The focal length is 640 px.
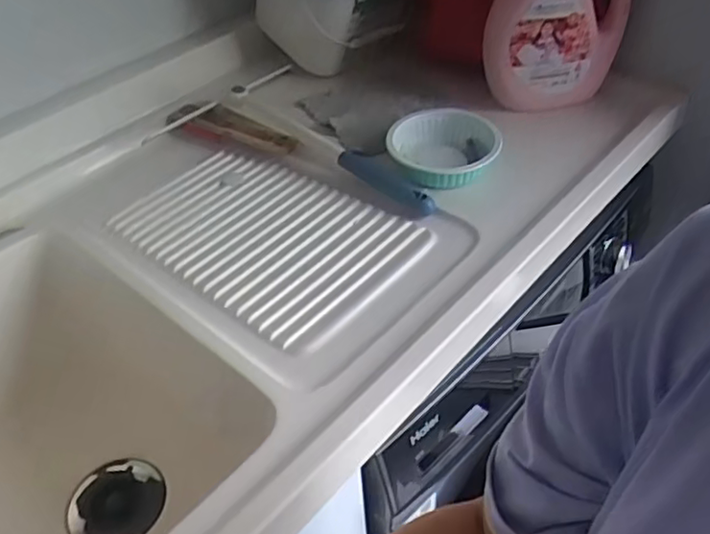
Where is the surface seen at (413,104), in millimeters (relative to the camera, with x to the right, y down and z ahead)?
(84, -236, 923)

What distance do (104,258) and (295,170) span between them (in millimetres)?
271

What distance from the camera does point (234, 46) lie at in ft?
3.29

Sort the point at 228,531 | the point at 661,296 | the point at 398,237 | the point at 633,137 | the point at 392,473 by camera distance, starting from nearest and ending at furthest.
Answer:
the point at 661,296 → the point at 228,531 → the point at 392,473 → the point at 398,237 → the point at 633,137

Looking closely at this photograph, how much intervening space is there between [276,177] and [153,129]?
257 mm

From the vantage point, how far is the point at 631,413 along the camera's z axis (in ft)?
0.84

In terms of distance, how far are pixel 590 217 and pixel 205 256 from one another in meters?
0.45

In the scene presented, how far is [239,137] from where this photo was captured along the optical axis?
0.87 m

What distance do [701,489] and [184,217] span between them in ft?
2.25

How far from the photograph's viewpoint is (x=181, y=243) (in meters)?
0.75

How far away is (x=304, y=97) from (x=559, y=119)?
369 mm

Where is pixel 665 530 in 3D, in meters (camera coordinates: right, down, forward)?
(0.109, 0.092, 0.223)

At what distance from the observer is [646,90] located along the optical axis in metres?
0.86

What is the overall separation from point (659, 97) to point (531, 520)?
29.13 inches

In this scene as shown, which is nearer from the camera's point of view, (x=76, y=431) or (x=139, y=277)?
(x=139, y=277)

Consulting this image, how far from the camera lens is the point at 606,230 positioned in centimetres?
83.9

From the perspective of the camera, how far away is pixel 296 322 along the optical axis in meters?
0.63

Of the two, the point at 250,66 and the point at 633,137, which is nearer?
the point at 633,137

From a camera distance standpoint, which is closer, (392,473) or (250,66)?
(392,473)

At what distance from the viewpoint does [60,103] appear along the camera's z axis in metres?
0.94

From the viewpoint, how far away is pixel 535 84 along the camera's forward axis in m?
0.87

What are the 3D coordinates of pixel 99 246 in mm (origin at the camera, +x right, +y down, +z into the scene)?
(-286, -23, 710)

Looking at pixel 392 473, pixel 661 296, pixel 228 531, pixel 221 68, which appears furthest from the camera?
pixel 221 68
